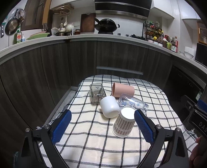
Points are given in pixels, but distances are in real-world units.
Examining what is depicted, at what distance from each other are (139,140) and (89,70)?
924 mm

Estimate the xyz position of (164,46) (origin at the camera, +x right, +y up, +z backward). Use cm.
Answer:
(93.3, 59.9, -86.7)

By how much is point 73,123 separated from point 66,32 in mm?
1437

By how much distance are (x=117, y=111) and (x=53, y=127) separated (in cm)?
23.9

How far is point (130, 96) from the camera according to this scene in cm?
30.4

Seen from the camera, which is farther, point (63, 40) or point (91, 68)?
point (91, 68)

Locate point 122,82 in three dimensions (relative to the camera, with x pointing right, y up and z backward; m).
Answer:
(0.130, 0.009, -0.538)

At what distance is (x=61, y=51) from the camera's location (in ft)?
2.48

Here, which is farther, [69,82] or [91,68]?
[69,82]

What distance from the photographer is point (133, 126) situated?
0.26m

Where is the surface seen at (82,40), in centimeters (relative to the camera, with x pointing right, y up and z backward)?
(-23.8, 50.4, -80.2)

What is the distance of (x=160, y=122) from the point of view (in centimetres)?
26.0

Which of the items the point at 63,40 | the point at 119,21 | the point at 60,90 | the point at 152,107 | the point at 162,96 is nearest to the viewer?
the point at 152,107

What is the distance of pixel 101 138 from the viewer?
21.1cm

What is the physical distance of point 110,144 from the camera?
0.19 metres

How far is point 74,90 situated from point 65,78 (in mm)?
301

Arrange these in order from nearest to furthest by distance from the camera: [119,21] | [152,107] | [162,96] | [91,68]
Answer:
[152,107], [162,96], [91,68], [119,21]

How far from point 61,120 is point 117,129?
0.19 metres

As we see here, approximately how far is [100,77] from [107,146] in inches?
18.50

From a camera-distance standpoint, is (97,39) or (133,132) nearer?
(133,132)

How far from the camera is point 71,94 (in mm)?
1120

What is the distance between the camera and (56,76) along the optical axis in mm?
754

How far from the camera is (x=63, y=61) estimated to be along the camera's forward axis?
0.84 meters
